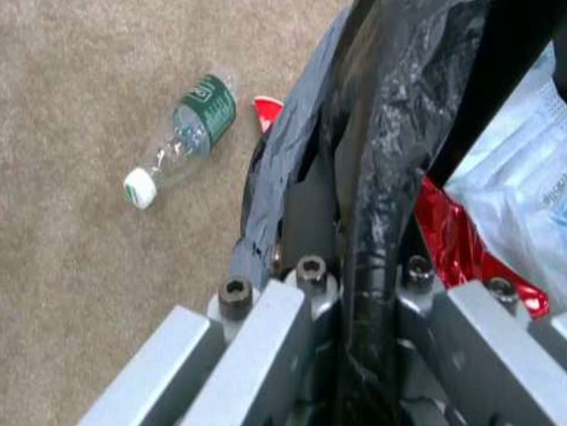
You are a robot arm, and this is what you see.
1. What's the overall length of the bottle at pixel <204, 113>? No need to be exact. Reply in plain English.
Judging from the image, the bottle at pixel <204, 113> is about 21 centimeters long.
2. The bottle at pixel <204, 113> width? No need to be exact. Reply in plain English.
The breadth of the bottle at pixel <204, 113> is about 6 centimeters.
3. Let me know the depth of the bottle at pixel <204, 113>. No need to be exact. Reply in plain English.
The distance between the lens and the bottle at pixel <204, 113> is 46 centimeters.
